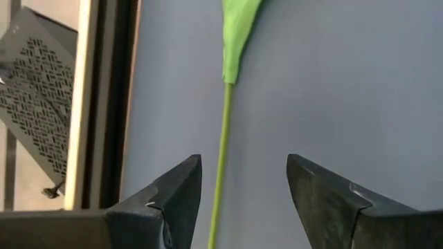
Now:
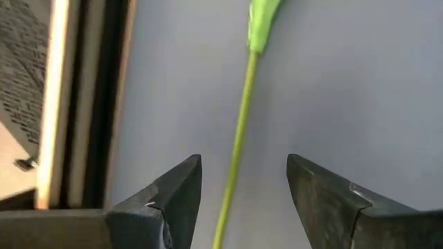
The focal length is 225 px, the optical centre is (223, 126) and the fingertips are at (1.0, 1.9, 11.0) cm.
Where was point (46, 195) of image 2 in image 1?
[71, 202]
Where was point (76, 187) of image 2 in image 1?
[94, 198]
